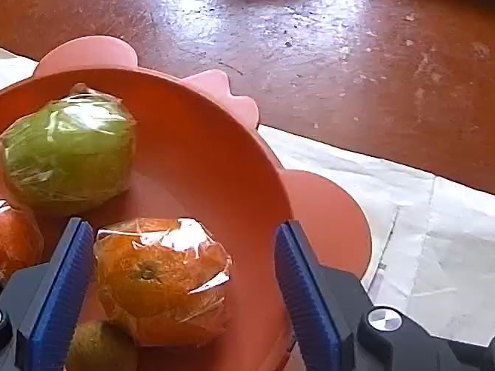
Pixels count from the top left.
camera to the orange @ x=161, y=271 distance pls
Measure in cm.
12 cm.
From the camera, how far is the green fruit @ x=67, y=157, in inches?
6 in.
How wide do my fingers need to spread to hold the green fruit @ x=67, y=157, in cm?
5 cm.
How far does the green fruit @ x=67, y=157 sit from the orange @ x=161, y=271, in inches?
2 in.
